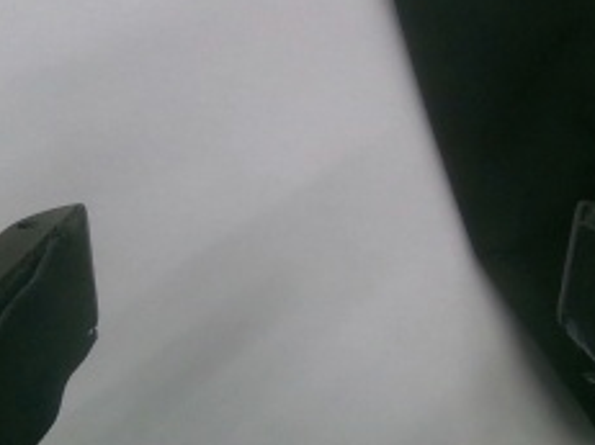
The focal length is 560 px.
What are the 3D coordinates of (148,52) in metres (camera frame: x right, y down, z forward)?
(-0.052, -0.059, 0.191)

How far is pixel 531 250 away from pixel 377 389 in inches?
2.72

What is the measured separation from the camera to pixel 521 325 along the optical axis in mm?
173

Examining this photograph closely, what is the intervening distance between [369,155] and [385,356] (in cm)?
6.7

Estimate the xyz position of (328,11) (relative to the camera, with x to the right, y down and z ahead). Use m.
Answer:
(0.012, -0.082, 0.214)

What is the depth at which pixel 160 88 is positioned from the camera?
0.608ft

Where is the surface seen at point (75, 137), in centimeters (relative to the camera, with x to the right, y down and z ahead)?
(-7.0, -2.7, 17.2)

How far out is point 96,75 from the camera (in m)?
0.183

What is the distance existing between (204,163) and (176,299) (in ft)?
0.148

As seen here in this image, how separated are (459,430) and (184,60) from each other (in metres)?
0.146

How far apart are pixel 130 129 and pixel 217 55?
0.043 metres

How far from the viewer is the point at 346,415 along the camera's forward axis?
0.502 ft

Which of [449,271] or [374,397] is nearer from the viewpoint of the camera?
[374,397]

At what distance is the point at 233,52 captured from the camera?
0.197 metres

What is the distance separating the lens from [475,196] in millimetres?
188

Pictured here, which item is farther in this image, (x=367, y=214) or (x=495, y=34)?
(x=495, y=34)

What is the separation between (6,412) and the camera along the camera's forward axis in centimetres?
6.9

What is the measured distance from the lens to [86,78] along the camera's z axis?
18.2cm

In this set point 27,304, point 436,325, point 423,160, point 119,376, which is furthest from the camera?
point 423,160

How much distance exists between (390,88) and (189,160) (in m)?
0.079

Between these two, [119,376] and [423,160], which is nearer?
[119,376]

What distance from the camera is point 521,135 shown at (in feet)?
0.636

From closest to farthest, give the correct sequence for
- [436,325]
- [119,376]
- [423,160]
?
[119,376] → [436,325] → [423,160]
